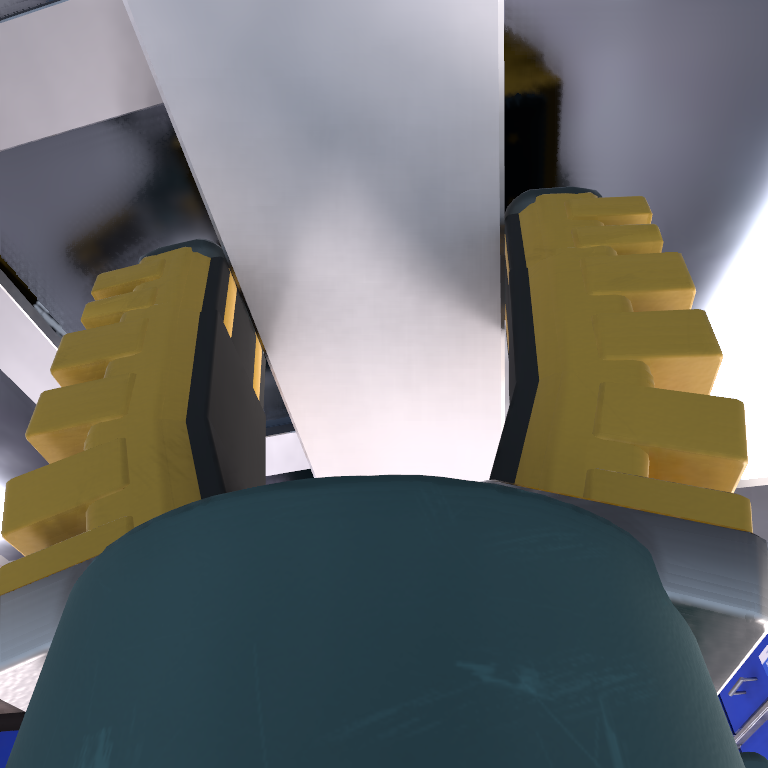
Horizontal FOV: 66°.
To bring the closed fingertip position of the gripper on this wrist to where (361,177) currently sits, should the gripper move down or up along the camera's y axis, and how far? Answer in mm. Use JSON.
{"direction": "up", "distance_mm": 22}

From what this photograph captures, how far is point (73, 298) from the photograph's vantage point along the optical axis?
15.2cm

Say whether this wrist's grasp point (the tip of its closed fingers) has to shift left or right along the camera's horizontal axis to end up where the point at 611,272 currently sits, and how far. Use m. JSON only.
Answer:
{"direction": "right", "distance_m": 0.036}

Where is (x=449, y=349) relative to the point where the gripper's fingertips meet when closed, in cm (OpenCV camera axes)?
(1.7, 0.7, 1.4)

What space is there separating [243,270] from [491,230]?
49 millimetres

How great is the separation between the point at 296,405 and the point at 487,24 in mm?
90

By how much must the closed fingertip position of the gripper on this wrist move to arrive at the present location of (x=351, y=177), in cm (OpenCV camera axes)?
(-0.4, -2.2, -1.5)

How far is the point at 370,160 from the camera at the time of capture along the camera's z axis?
0.100m

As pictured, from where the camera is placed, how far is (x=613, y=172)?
130 mm

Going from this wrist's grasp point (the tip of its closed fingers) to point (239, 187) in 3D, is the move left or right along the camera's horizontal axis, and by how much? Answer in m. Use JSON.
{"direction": "left", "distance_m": 0.023}

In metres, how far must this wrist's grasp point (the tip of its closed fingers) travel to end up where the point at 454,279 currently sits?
0.018

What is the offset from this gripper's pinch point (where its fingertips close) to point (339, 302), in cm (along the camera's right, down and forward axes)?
(-0.7, -0.2, 0.4)

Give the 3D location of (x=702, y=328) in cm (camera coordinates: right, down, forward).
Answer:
(4.1, -0.7, 7.6)

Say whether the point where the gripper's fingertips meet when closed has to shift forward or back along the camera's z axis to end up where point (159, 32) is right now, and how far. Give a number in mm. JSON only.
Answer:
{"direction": "back", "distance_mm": 32}

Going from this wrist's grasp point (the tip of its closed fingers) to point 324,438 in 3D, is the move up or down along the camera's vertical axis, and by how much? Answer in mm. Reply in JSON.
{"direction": "down", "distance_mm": 29}

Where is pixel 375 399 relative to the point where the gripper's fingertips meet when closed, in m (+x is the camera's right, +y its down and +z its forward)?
(0.000, 0.018, 0.025)

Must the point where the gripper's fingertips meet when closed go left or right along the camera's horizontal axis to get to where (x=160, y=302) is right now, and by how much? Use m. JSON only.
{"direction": "left", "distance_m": 0.036}

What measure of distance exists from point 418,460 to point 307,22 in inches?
4.22

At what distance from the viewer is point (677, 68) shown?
0.377 feet

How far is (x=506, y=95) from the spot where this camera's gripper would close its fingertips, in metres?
0.051
